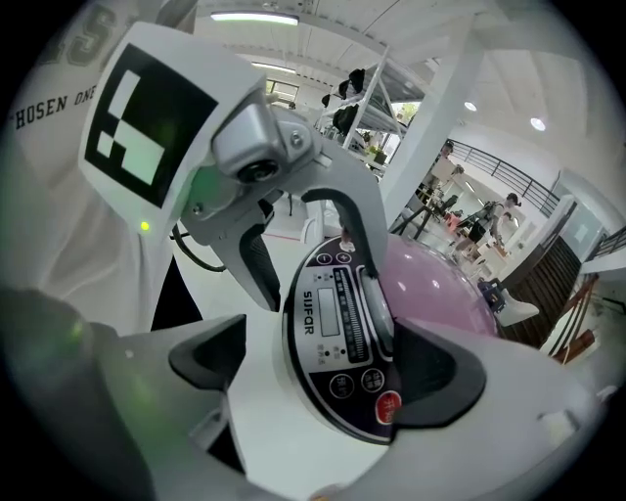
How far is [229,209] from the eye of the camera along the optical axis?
9.7cm

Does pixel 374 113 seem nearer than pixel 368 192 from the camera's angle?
No

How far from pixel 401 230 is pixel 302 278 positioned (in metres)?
2.055

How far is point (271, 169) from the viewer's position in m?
0.070

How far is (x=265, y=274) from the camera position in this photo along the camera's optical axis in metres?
0.131

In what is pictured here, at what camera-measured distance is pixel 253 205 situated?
99mm

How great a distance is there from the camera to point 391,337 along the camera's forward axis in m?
0.091

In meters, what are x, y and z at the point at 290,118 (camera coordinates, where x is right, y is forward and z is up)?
(-0.015, 0.068, 0.073)

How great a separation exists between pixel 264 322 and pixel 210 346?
273mm

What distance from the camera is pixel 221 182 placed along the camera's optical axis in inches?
3.04

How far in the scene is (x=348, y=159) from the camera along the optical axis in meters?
0.093

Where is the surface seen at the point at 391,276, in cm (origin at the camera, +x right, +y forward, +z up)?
(7.1, 13.0, -2.9)

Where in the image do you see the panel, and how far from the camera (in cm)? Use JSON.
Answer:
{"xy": [342, 334], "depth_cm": 9.5}

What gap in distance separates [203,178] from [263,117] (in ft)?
0.175

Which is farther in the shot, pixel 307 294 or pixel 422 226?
pixel 422 226

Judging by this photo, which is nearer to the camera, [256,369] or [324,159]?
[324,159]

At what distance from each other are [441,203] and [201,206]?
19.615ft

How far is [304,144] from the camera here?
7.4 centimetres
